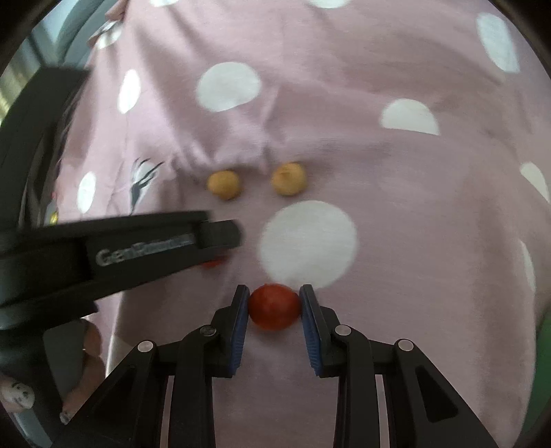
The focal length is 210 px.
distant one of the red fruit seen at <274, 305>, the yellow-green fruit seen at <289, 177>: the yellow-green fruit
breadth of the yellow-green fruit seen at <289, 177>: 3 centimeters
